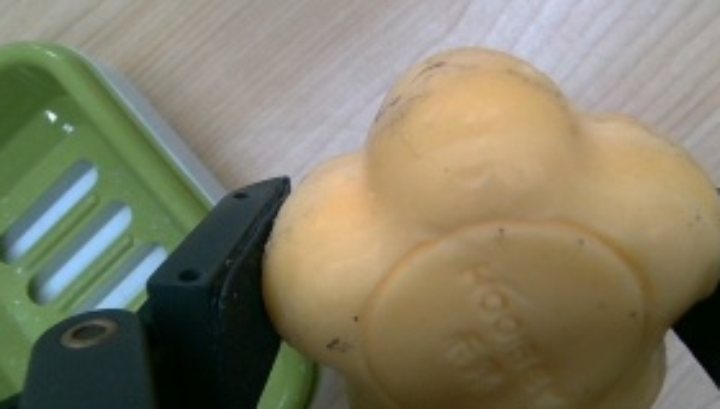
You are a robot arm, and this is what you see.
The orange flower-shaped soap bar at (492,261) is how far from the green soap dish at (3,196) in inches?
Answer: 7.0 in.
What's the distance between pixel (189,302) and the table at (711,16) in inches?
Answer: 6.6 in.
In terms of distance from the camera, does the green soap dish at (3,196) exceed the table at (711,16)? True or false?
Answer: True.
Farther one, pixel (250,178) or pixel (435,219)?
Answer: Pixel (250,178).
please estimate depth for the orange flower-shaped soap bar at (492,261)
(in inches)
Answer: 2.4 in.
